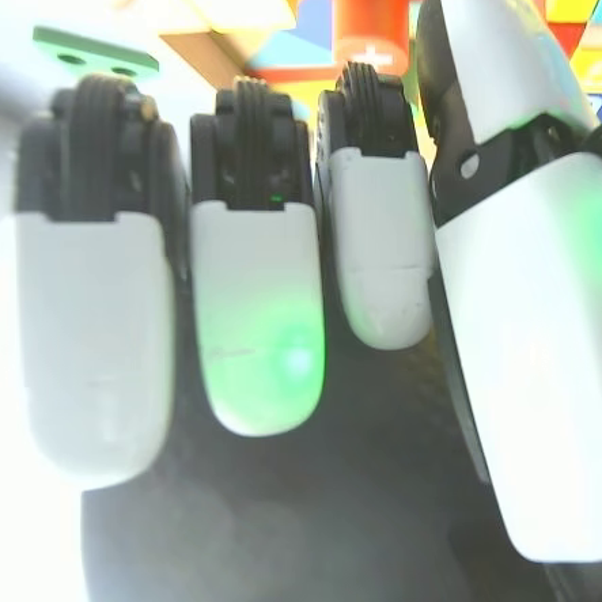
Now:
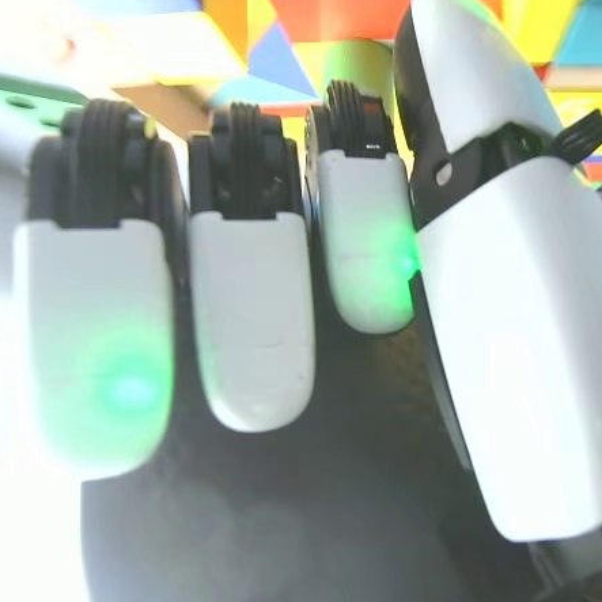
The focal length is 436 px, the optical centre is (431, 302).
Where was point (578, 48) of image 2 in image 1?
out of view
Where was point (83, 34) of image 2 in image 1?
out of view
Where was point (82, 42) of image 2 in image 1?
out of view
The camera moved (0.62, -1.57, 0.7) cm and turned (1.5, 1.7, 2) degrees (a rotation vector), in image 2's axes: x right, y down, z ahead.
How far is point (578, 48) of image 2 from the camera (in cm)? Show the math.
Same point in image 1: out of view, so can't triangulate
Depth by eye ≈ 13.5 cm
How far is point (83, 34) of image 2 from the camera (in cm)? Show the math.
Same point in image 1: out of view, so can't triangulate
Depth by eye ≈ 11.6 cm
